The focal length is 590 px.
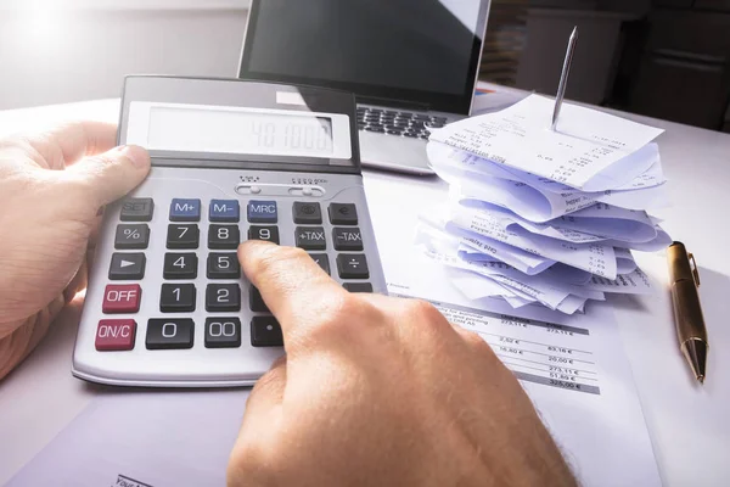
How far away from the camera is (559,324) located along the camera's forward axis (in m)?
0.43

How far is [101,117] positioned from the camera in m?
0.68

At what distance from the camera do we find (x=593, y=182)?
17.4 inches

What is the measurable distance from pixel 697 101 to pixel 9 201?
2290mm

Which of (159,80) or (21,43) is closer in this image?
(159,80)

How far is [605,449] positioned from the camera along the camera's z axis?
1.06 feet

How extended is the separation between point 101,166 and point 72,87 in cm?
49

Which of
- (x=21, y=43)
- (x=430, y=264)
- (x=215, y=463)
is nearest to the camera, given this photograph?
(x=215, y=463)

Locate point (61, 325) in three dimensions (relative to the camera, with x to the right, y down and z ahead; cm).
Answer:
(-19, 5, 38)

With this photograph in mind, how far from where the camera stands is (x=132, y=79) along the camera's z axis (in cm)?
46

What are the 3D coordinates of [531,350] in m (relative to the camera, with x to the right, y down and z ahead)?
(0.11, 0.07, 0.40)

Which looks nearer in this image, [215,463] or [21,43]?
[215,463]

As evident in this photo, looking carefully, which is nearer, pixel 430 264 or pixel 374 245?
pixel 374 245

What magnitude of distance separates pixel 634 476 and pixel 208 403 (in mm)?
228

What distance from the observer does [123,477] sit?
0.28 metres

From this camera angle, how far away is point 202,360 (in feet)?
1.08

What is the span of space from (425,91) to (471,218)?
0.33m

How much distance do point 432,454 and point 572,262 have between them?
0.24 m

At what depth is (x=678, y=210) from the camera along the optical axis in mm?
625

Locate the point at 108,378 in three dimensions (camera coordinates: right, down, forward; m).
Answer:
(-0.14, 0.07, 0.32)

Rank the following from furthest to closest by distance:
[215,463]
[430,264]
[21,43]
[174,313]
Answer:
[21,43]
[430,264]
[174,313]
[215,463]

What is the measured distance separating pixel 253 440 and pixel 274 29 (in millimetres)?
618

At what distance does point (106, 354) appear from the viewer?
12.7 inches
